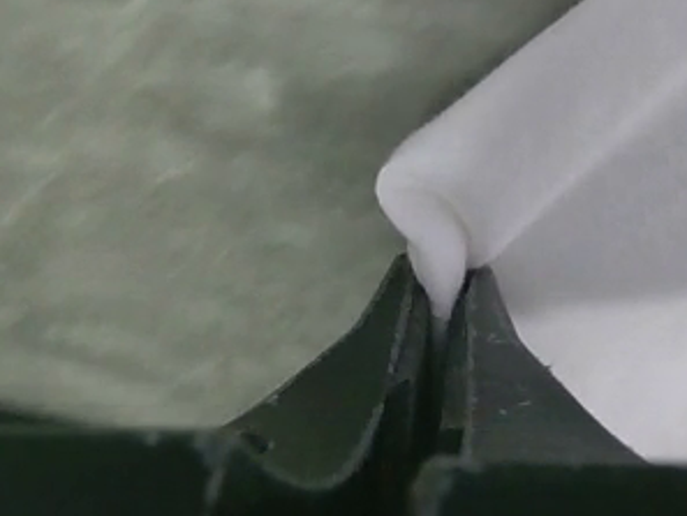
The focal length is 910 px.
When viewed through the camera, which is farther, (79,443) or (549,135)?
(549,135)

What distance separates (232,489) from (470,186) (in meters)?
0.107

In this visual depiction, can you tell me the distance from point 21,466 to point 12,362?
0.558 feet

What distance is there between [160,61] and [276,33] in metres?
0.018

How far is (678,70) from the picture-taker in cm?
12.2

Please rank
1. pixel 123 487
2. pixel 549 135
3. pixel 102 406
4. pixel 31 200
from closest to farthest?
1. pixel 123 487
2. pixel 549 135
3. pixel 31 200
4. pixel 102 406

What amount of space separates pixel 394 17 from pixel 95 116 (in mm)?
51

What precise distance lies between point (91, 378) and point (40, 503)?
169mm

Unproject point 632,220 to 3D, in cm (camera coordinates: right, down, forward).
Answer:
(4.7, -0.6, 14.2)

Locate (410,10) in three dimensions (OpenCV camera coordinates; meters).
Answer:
(0.009, -0.035, 0.124)

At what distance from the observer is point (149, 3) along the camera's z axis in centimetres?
12.9

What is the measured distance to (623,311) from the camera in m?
0.158

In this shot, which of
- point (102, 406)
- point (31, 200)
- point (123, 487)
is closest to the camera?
point (123, 487)

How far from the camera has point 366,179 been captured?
0.148 m

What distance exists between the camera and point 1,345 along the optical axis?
7.60 inches

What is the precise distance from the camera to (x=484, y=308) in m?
0.118

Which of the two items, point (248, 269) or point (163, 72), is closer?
point (163, 72)

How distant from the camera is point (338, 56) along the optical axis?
13.1 centimetres

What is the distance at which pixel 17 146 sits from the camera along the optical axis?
0.501 ft

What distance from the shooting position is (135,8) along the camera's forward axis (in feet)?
0.427

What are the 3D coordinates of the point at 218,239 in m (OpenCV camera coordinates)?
(-0.021, -0.004, 0.163)

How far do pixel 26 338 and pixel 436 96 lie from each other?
102mm

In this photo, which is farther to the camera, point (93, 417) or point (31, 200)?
point (93, 417)
